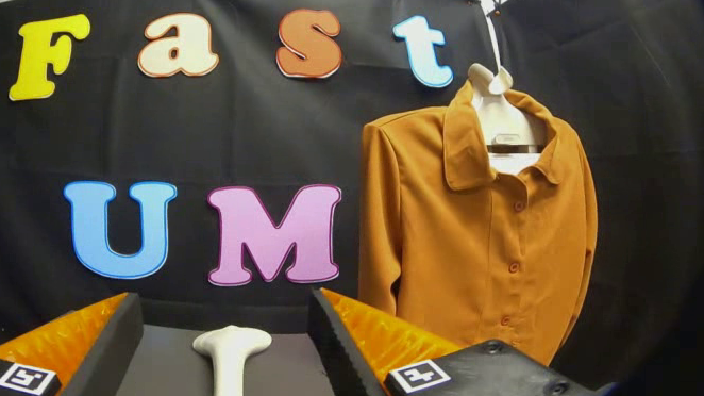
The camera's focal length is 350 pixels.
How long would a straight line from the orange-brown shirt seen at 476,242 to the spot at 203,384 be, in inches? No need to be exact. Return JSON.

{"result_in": 17}

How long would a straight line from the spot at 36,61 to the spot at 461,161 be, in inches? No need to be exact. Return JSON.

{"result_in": 45}

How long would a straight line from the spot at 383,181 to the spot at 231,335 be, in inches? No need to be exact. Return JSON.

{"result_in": 13}

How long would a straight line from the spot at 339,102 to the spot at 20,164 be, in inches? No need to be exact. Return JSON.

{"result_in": 38}

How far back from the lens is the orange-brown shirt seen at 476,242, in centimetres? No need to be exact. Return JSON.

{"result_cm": 46}

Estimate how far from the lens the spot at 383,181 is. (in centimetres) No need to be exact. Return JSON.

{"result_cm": 45}

